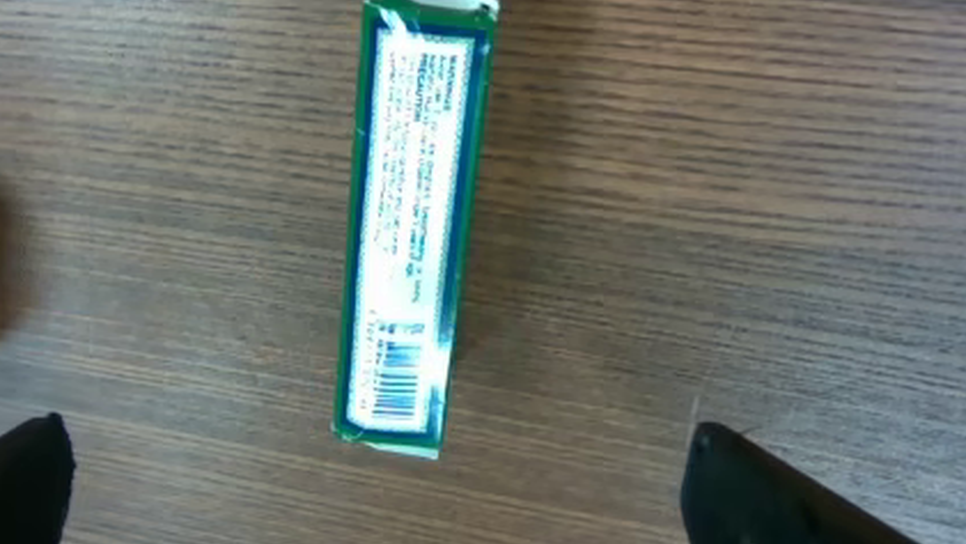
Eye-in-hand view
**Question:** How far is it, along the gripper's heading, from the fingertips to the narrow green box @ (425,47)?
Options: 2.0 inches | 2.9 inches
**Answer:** 2.0 inches

